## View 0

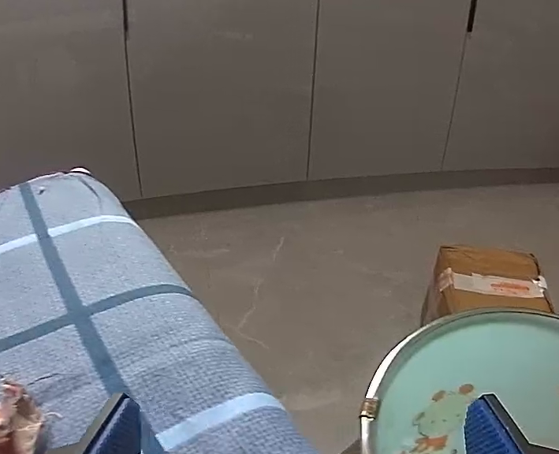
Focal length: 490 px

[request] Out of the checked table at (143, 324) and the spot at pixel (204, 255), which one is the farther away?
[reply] The spot at pixel (204, 255)
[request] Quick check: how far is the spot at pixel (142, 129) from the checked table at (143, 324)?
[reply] ~35.0 inches
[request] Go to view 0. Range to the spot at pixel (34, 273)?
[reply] ~12.0 inches
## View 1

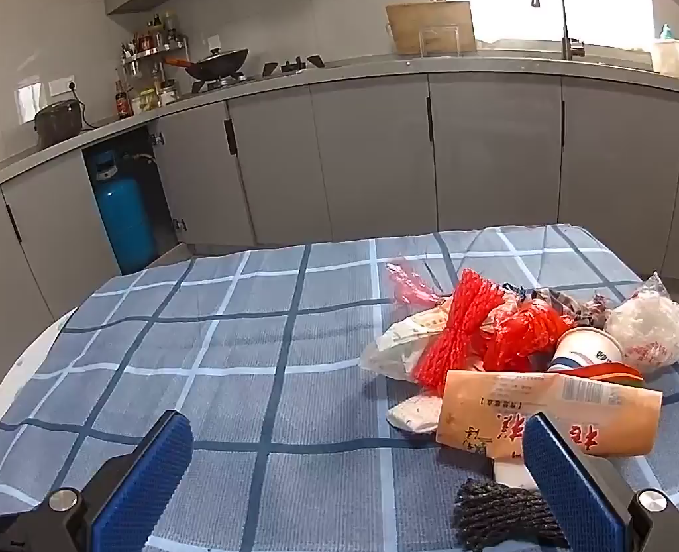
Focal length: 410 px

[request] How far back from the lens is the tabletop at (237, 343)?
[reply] ~18.3 inches
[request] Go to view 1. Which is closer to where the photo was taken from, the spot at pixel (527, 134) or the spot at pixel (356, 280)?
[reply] The spot at pixel (356, 280)
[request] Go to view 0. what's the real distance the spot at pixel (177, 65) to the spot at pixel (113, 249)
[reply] ~30.9 inches
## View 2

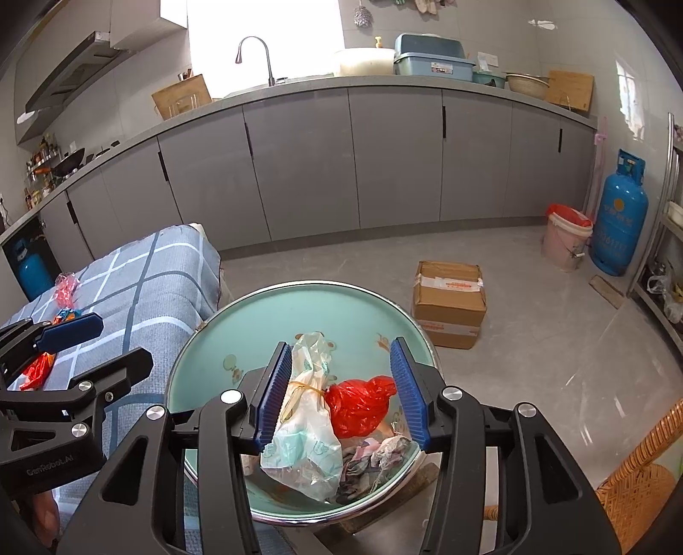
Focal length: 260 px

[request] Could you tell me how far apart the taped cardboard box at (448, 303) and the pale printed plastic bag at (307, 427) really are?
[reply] ~23.1 inches
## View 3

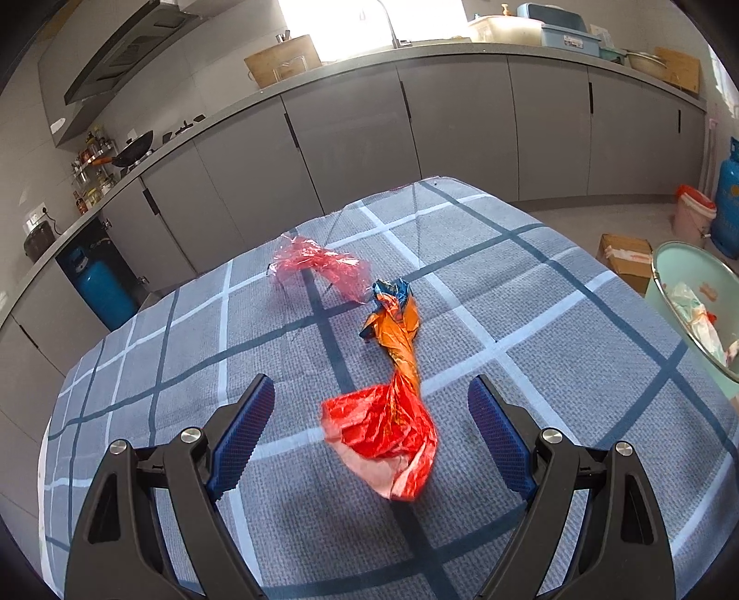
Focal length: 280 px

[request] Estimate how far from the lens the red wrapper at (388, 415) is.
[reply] ~5.8 inches
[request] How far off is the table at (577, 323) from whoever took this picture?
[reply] ~7.0 inches
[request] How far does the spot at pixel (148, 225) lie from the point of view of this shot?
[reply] ~43.6 inches
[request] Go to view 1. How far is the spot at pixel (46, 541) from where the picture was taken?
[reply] ~1.9 inches
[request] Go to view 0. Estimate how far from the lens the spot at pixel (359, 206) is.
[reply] ~52.3 inches
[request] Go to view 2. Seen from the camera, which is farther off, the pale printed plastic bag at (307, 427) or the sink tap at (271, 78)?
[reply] The sink tap
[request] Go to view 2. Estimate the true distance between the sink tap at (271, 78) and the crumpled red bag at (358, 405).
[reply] ~60.3 inches
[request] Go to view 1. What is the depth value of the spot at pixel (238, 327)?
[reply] ~19.5 inches
